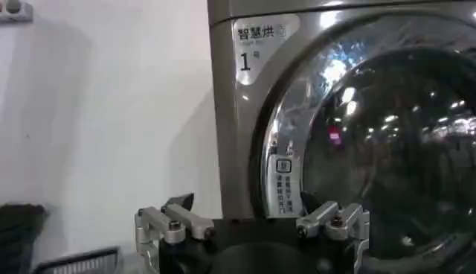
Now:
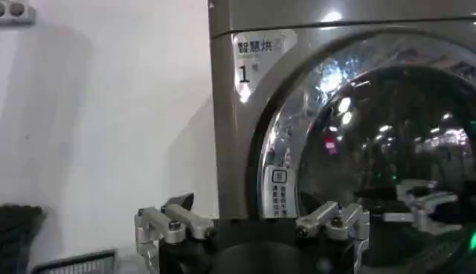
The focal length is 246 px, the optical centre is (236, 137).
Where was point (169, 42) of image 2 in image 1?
[169, 37]
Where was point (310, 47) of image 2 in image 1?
[313, 32]
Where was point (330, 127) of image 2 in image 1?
[334, 117]
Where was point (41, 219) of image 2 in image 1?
[43, 217]
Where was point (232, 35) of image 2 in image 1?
[232, 21]
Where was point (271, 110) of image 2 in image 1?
[273, 100]
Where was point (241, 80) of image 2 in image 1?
[242, 68]
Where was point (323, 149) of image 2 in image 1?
[327, 140]
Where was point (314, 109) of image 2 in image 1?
[318, 97]
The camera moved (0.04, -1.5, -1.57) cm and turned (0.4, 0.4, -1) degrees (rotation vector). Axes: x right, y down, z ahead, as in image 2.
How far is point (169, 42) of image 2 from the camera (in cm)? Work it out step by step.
Match in image 1: (169, 37)
Lens distortion: small
With the camera's turn undone = (169, 37) rotated by (-0.4, -0.4, 1) degrees = (169, 38)
Shift in y = 38 − 42 = -4 px, too small to triangulate
Estimated depth ≈ 120.9 cm
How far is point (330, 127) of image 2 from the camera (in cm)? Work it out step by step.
Match in image 1: (334, 117)
Lens distortion: small
With the camera's turn undone = (334, 117) rotated by (-0.4, -0.4, 1) degrees = (332, 120)
Shift in y = 120 − 127 = -7 px, too small to triangulate
Estimated depth ≈ 47.5 cm
